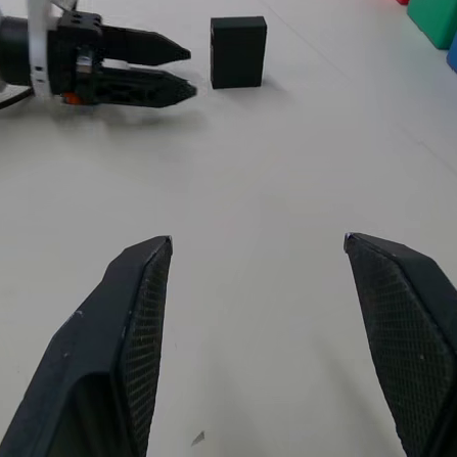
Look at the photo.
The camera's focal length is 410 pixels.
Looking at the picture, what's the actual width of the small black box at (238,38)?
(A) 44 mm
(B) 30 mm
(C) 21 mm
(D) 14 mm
A
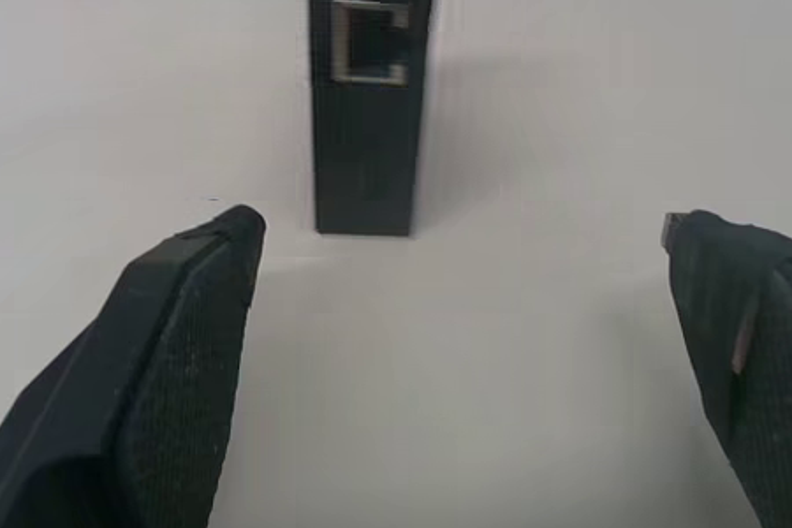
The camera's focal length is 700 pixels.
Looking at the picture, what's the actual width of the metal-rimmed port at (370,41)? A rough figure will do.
12 mm.
